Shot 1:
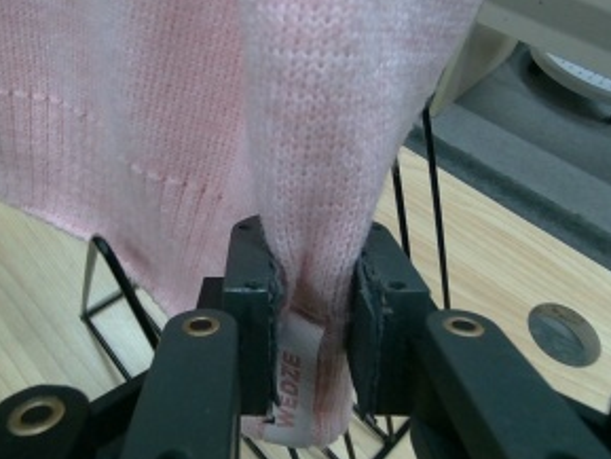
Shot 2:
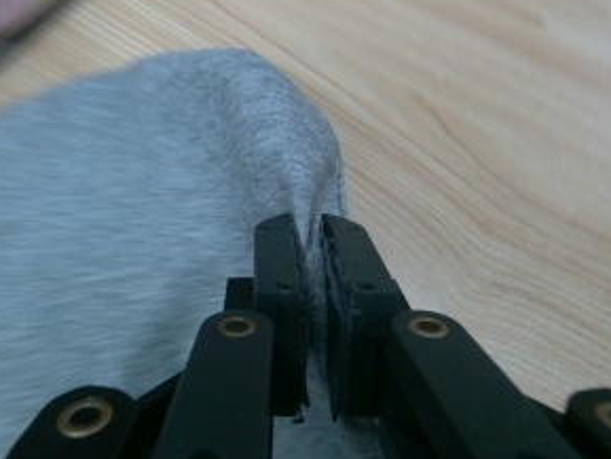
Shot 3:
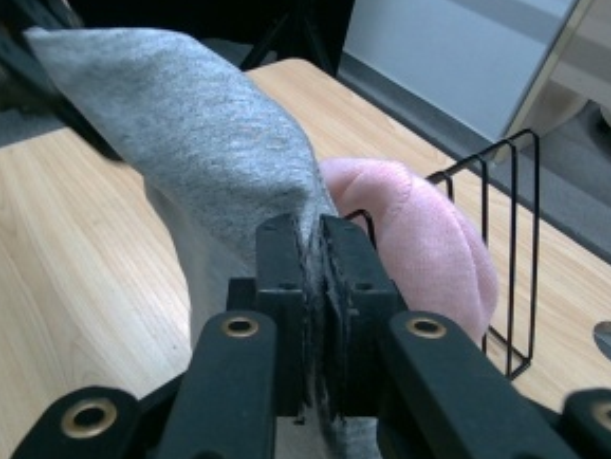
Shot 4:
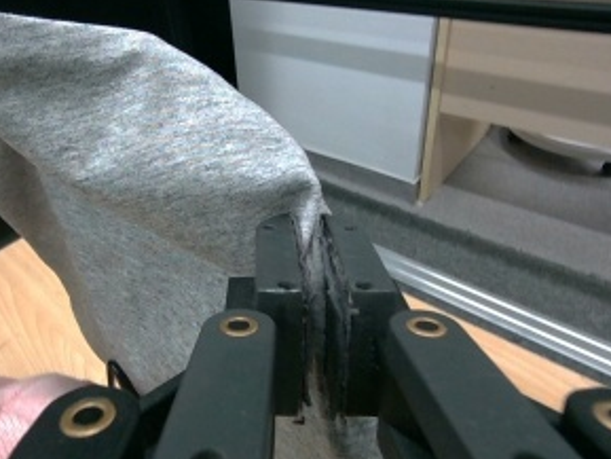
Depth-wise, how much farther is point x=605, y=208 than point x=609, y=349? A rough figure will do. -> Approx. 38 cm.
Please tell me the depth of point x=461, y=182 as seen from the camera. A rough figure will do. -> Approx. 159 cm.
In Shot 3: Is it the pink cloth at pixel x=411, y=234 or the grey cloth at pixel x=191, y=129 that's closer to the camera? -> The grey cloth.
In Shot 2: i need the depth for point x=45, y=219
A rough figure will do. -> Approx. 14 cm.
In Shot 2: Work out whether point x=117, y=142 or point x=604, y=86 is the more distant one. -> Point x=604, y=86.
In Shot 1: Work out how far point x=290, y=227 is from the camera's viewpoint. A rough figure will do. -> Approx. 9 cm.
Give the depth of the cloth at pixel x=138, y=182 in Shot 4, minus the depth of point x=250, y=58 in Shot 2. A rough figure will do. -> -4 cm.
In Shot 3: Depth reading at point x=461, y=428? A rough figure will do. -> Approx. 5 cm.
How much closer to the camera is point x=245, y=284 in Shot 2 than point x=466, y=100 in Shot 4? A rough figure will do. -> 120 cm.
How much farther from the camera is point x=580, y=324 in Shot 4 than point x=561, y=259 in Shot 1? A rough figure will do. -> 73 cm.
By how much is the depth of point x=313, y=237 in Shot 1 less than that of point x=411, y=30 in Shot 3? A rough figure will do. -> 150 cm.
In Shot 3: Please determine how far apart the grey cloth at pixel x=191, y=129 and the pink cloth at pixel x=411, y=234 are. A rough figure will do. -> Approx. 14 cm.
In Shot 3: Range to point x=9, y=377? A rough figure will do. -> Approx. 32 cm.
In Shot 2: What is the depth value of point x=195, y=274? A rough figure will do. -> Approx. 13 cm.
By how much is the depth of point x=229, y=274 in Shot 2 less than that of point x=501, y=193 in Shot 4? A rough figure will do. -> 139 cm.
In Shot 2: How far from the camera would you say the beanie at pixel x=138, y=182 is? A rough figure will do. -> Approx. 15 cm.
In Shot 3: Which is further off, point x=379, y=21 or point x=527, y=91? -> Point x=379, y=21.
